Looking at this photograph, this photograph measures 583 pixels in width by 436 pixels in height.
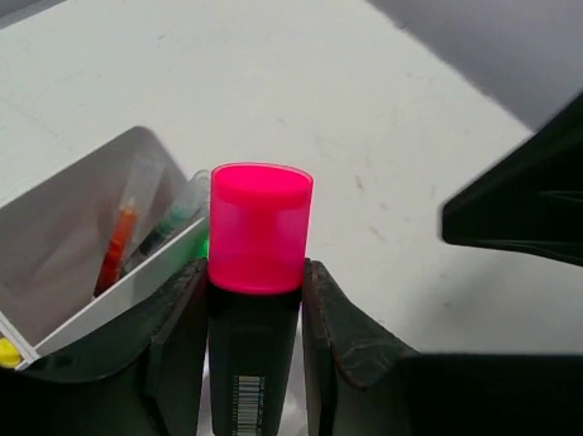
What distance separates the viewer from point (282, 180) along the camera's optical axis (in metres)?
0.123

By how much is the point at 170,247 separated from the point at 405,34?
36.0 centimetres

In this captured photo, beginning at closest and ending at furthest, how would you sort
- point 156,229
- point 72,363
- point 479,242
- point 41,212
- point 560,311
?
point 72,363 → point 479,242 → point 41,212 → point 156,229 → point 560,311

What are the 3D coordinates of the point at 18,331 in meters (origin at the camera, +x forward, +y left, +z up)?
(0.184, 0.104, -0.043)

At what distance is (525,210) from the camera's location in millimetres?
171

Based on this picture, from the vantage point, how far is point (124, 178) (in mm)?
235

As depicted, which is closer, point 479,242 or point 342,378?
point 342,378

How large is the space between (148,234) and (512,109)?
15.42 inches

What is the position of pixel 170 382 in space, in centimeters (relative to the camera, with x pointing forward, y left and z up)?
(9.8, 2.4, -3.3)

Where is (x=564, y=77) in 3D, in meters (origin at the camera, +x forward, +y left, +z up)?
(0.442, -0.240, 0.124)

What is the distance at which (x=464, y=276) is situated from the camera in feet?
1.210

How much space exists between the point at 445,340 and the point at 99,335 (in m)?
0.298

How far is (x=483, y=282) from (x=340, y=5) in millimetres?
292

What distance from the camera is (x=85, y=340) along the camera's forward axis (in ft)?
0.282

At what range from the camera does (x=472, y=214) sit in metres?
0.178

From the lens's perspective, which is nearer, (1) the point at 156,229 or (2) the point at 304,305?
(2) the point at 304,305

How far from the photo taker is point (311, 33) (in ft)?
1.494

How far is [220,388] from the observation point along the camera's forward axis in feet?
0.507

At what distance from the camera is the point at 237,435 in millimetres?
167

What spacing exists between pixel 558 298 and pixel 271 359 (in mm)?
306

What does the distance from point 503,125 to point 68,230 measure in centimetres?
37.4

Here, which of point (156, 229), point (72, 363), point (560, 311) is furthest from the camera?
point (560, 311)

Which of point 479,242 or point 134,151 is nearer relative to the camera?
point 479,242
